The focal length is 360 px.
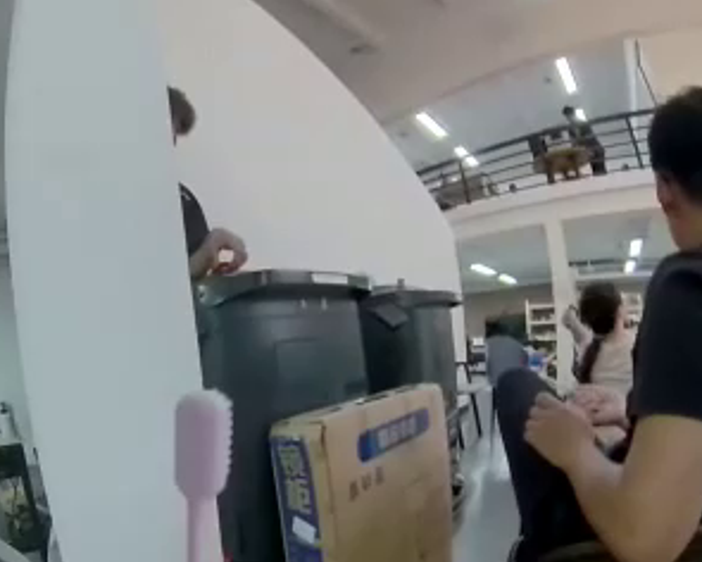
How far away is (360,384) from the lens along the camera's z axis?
1104 mm

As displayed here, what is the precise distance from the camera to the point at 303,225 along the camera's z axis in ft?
6.935

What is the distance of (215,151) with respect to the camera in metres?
1.739

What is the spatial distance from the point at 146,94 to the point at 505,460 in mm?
2834

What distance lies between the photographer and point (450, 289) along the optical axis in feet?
12.934

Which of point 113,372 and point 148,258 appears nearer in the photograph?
point 113,372

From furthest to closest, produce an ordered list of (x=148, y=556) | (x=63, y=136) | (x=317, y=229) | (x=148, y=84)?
(x=317, y=229)
(x=148, y=84)
(x=63, y=136)
(x=148, y=556)

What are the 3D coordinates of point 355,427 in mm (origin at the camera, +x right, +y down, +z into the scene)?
(24, 306, 755)

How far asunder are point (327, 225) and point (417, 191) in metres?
1.709

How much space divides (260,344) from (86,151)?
563 millimetres

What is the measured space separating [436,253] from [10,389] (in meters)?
4.437

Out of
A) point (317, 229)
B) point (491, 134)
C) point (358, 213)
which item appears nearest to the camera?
point (317, 229)

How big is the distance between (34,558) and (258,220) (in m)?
2.018

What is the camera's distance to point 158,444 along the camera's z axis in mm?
406

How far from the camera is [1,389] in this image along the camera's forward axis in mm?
2256

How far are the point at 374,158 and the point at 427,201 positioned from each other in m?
0.966

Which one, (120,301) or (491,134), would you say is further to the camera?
(491,134)

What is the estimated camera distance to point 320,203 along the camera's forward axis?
90.59 inches

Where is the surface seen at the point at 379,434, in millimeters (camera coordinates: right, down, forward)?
(83, 349, 828)

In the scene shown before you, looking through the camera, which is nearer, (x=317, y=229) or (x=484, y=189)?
(x=317, y=229)

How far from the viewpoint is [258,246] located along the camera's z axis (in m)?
1.792

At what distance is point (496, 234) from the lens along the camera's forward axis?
607.8 centimetres

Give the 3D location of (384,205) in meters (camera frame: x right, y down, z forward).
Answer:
(0.262, -0.573, 3.032)
